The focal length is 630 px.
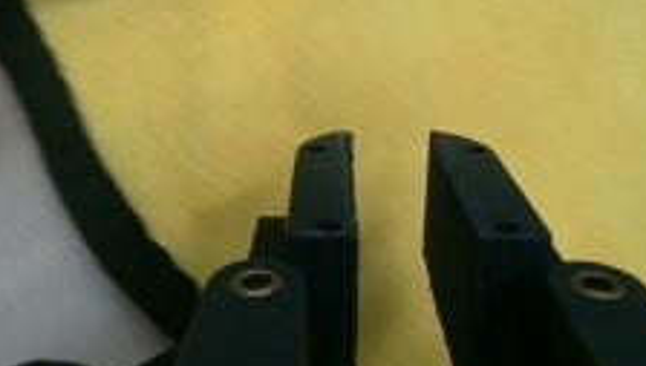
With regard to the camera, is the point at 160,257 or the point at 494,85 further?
the point at 494,85

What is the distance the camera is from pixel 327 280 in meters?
0.077

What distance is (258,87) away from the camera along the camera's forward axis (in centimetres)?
14.2

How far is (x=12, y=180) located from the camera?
0.404 feet

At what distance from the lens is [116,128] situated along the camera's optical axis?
0.132 m

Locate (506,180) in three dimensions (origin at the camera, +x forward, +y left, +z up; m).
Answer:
(0.089, -0.026, 0.000)

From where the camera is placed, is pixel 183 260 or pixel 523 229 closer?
pixel 523 229

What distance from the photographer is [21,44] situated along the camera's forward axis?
13.7 cm

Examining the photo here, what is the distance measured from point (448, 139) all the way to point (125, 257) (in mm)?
64

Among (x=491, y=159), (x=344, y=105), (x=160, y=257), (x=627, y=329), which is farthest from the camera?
(x=344, y=105)

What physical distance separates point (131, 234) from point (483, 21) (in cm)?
10.4

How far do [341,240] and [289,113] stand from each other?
69 millimetres

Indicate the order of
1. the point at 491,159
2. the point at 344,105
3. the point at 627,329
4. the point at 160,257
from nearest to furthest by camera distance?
the point at 627,329 < the point at 491,159 < the point at 160,257 < the point at 344,105

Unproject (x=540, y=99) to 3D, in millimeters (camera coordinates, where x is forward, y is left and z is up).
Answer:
(154, -54, 21)

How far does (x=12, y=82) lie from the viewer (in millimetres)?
133

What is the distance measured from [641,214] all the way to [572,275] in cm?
8.5

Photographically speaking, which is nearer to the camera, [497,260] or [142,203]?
[497,260]

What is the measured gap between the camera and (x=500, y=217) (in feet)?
0.260

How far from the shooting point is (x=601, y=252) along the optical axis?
0.134 metres

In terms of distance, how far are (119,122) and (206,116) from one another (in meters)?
0.018

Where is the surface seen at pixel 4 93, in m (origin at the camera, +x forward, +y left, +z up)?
(0.132, 0.067, 0.019)

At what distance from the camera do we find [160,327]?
111mm

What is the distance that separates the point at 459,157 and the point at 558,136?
0.065 m
